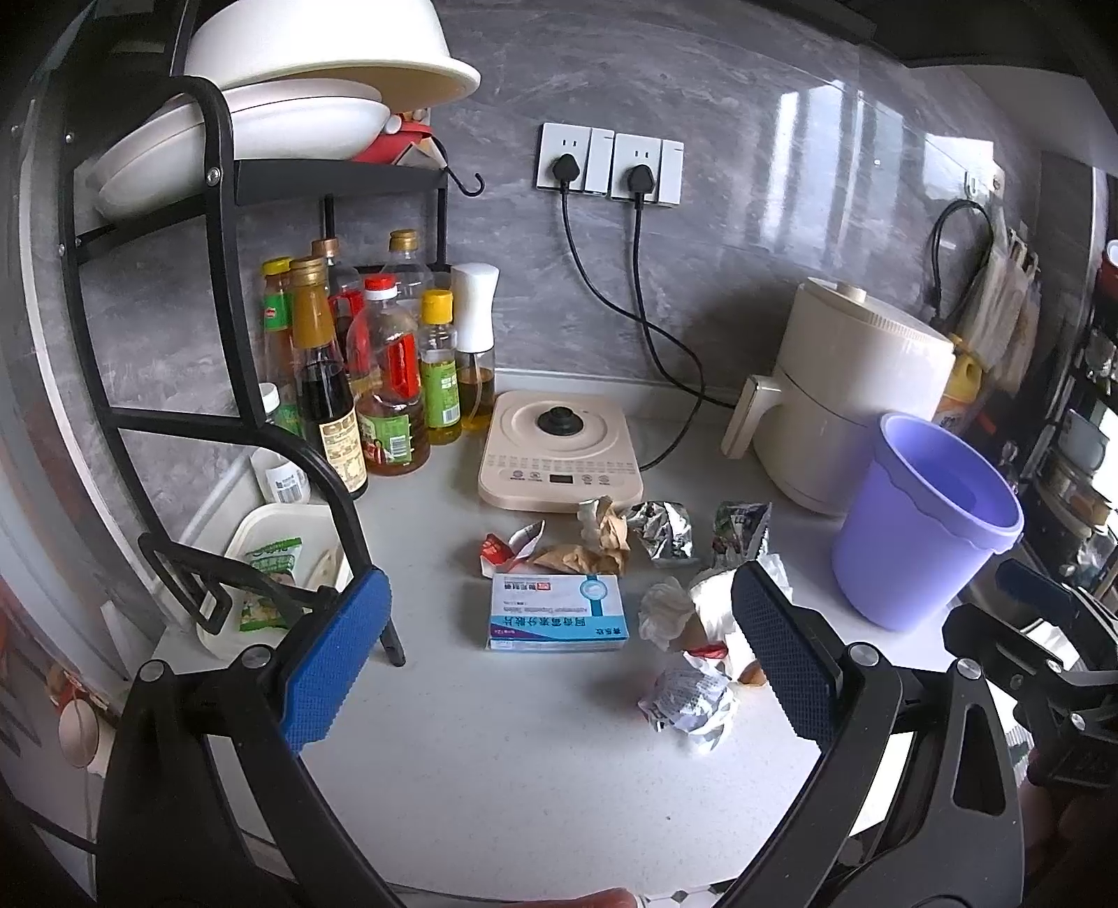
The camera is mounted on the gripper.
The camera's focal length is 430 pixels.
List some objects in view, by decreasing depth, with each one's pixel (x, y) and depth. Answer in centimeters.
beige electric kettle base: [543, 452], 47.7 cm
red-capped plastic bottle: [383, 357], 39.4 cm
crumpled silver foil: [664, 529], 36.8 cm
crumpled brown paper: [564, 559], 36.6 cm
white air fryer: [847, 357], 36.5 cm
crumpled silver foil: [741, 529], 35.9 cm
dark soy sauce bottle: [325, 404], 35.5 cm
crumpled brown paper: [604, 531], 34.8 cm
white plastic tray: [321, 561], 32.4 cm
blue medicine box: [556, 613], 31.0 cm
green snack packet: [277, 559], 29.6 cm

